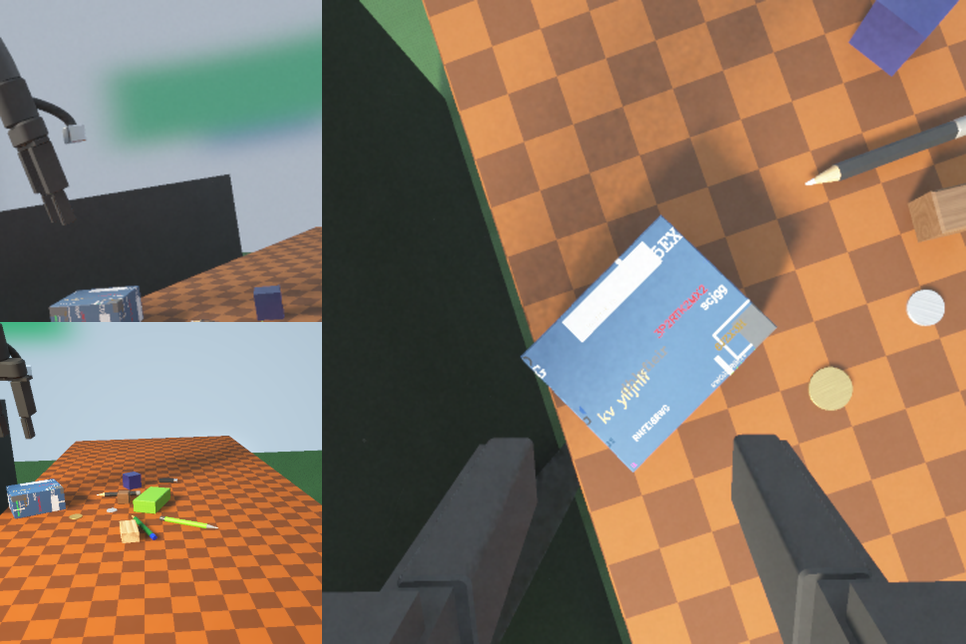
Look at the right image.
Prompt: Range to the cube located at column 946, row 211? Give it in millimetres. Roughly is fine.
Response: 232mm

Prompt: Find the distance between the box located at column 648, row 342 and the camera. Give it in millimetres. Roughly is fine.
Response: 209mm

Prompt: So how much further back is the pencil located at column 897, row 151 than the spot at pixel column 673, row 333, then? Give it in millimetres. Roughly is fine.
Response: 38mm

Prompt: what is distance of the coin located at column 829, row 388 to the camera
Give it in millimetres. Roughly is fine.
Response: 251mm

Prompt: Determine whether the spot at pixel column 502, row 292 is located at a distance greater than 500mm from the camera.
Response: Yes

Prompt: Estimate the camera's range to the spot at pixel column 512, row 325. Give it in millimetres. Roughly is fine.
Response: 1111mm

